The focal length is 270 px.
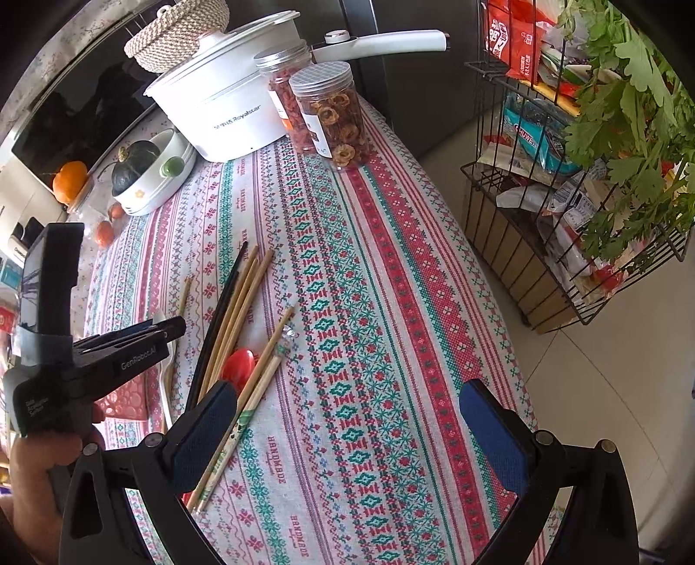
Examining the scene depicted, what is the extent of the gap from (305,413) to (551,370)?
505 mm

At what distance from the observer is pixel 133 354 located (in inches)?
4.31

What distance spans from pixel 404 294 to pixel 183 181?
38.5 centimetres

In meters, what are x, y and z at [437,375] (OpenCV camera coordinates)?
(0.062, 0.049, 0.179)

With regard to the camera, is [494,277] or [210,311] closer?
[210,311]

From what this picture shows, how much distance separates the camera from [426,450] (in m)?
0.161

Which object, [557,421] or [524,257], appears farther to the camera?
[557,421]

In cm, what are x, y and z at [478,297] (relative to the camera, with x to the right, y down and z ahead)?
(10.1, -0.7, 19.4)

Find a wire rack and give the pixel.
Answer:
(564, 195)

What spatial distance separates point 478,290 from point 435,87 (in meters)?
0.564

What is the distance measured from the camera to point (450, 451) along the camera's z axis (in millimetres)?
157

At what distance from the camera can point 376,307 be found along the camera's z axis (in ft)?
0.693

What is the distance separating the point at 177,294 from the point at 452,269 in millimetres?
291

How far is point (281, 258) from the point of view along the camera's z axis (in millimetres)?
250

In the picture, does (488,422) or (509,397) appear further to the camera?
(509,397)

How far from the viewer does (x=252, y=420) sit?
7.85 inches

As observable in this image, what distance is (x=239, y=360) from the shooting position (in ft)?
0.696

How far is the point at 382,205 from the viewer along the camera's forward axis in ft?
0.805
